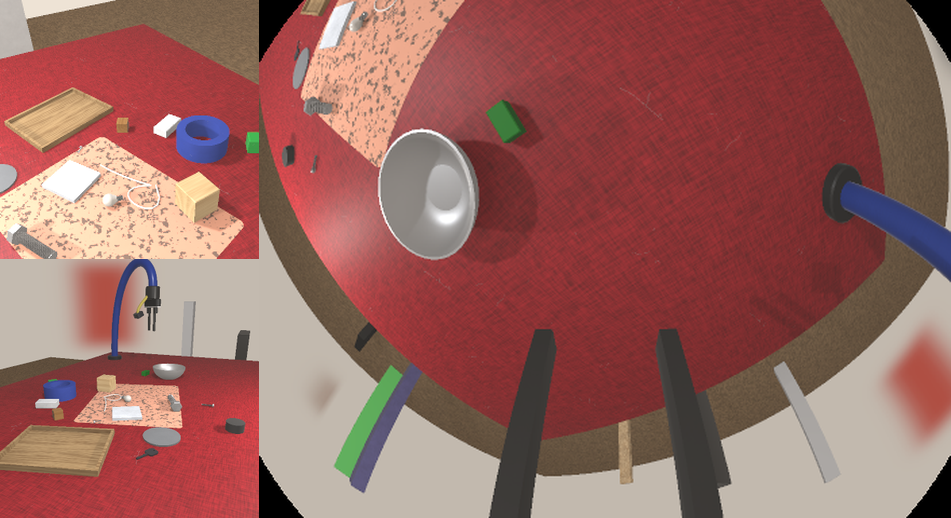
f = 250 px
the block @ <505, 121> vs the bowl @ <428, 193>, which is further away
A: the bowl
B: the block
A: the bowl
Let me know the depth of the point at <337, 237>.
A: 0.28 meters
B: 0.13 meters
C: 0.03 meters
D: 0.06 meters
A: 0.28 meters
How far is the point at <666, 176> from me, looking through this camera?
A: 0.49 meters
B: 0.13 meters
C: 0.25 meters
C: 0.25 meters
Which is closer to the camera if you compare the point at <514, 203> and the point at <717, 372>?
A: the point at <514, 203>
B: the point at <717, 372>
A: the point at <514, 203>
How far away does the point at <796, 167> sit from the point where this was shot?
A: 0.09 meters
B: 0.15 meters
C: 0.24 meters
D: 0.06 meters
C: 0.24 meters
